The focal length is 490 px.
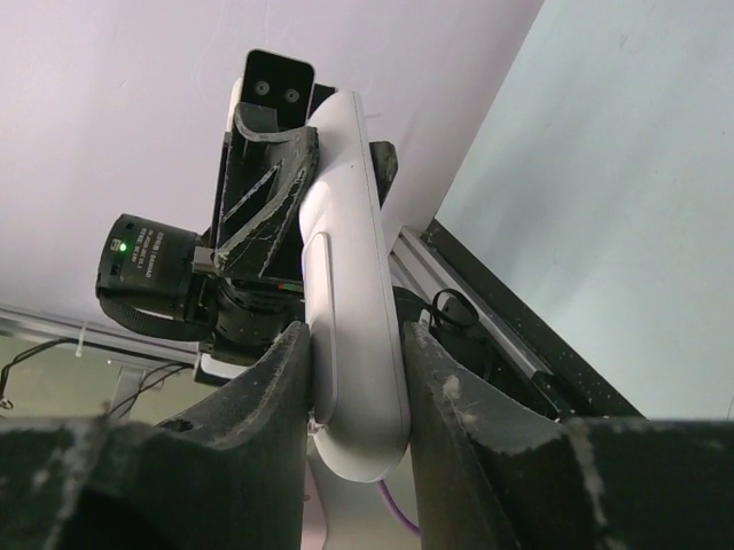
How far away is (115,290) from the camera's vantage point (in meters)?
0.283

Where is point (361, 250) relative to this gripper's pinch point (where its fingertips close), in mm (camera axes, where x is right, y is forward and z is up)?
(0, 3, 25)

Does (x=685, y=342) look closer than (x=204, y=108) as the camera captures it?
Yes

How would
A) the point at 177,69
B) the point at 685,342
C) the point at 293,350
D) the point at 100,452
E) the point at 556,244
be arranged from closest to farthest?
the point at 100,452, the point at 293,350, the point at 685,342, the point at 556,244, the point at 177,69

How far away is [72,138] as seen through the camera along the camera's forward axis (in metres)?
0.582

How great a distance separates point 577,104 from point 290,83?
1.003 feet

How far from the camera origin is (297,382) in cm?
11.1

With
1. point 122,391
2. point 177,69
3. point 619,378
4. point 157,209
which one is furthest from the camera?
point 122,391

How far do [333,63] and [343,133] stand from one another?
0.489 metres

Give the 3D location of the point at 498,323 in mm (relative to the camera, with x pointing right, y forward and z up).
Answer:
(127, 477, -47)

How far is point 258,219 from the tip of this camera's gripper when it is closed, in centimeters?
6.7

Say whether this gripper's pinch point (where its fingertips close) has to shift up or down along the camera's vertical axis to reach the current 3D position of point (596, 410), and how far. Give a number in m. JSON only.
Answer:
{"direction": "down", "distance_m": 0.080}

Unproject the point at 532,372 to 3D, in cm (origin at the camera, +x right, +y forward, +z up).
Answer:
(13.7, 40.9, -8.1)

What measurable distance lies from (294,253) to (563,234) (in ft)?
0.974

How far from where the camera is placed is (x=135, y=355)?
688 millimetres

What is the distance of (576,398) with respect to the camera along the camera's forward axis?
1.227ft

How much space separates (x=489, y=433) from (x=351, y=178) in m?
0.115

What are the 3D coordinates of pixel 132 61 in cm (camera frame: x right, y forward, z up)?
(-27.1, 56.4, 24.7)

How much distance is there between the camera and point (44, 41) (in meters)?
0.537

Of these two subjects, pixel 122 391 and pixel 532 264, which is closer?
pixel 532 264

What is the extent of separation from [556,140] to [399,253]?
0.965 feet

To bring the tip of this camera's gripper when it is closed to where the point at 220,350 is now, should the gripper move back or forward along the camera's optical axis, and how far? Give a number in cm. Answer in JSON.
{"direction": "forward", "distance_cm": 18.4}

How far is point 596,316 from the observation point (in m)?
0.375

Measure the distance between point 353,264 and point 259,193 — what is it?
0.247ft

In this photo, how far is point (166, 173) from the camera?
2.049 ft

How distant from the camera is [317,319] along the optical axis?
14.8cm

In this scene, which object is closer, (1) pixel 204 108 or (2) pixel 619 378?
(2) pixel 619 378
